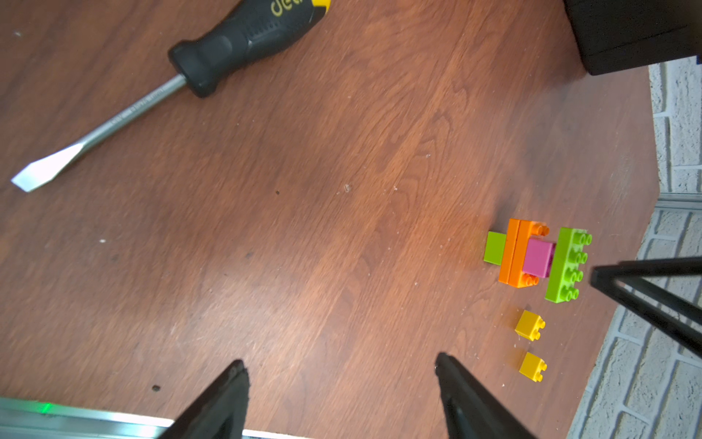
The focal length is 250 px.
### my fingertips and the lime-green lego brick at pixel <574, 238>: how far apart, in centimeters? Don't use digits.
twenty-six centimetres

